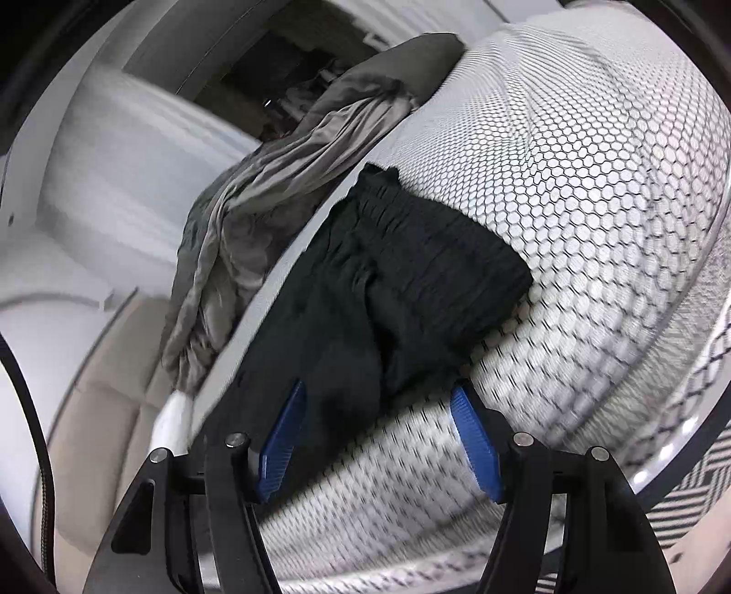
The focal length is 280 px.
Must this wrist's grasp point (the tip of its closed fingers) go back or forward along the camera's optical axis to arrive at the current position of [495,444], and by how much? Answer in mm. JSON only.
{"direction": "back", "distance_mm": 55}

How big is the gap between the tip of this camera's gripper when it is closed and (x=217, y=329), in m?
0.84

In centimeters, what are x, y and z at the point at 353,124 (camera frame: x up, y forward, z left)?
(48.8, 60.6, 5.5)

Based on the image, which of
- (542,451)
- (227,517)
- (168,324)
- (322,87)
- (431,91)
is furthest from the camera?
(322,87)

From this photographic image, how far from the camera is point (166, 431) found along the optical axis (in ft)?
2.64

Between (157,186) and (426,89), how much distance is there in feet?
6.12

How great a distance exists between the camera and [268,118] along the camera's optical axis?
2.97 metres

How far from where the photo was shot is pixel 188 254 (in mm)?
714

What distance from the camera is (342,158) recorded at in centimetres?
63.6

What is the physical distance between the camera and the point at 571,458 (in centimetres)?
6.3

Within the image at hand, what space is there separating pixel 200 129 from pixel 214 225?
1307 millimetres

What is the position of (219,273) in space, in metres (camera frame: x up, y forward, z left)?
(0.115, 0.746, 0.470)

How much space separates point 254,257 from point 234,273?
0.262ft

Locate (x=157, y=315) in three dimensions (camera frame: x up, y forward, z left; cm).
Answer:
(-3.2, 171.3, 170.5)

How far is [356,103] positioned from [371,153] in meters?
0.18

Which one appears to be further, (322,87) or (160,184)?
(322,87)

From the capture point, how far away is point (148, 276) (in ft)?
5.58

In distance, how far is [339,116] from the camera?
628 millimetres

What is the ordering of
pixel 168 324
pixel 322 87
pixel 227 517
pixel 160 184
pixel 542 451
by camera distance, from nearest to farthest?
pixel 227 517, pixel 542 451, pixel 168 324, pixel 160 184, pixel 322 87

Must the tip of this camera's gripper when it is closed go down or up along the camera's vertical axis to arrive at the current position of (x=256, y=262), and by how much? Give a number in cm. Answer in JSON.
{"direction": "up", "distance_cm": 18.5}

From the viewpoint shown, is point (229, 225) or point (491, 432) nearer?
point (491, 432)

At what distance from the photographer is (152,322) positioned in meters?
1.62

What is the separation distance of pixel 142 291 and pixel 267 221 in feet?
6.42

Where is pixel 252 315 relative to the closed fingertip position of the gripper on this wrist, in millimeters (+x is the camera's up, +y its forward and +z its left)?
(25, 622, 351)

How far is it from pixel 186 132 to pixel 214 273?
137.3 centimetres

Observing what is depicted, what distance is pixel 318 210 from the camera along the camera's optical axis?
28.05 inches

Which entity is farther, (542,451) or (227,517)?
(542,451)
